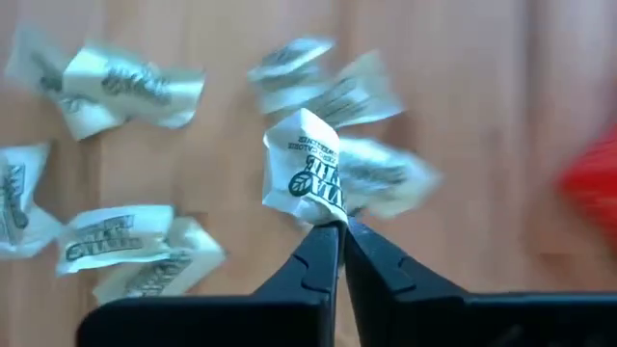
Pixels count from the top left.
Input: How much does the crinkled packet seen at (114, 235) measure along its longest side? Roughly is fine.
Output: 0.05 m
Input: How much distance separates the camera from the crinkled packet seen at (114, 235)? Roughly is fine.
Output: 0.14 m
